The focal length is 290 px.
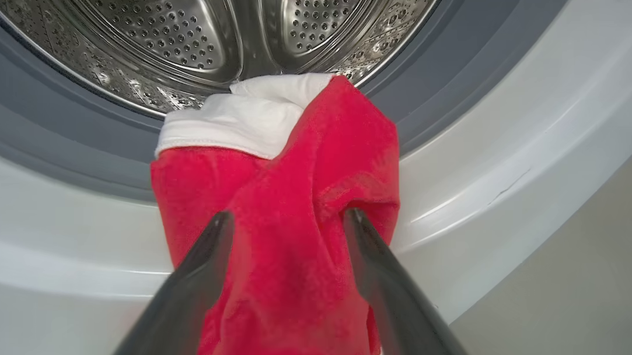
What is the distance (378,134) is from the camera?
0.560 ft

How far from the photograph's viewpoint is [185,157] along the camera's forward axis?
0.16 metres

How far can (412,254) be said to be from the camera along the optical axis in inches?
8.93

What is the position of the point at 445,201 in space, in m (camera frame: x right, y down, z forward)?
(0.094, 0.018, 0.211)

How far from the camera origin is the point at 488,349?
0.45 metres

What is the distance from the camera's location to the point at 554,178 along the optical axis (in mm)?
192

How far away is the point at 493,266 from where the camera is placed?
24.7cm

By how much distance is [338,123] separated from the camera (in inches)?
6.35

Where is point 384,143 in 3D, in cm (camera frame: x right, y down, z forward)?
(4.1, -2.0, 17.1)

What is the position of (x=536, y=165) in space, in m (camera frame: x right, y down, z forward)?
(0.142, -0.007, 0.187)

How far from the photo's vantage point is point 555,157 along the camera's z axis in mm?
183

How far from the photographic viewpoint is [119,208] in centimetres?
17.9
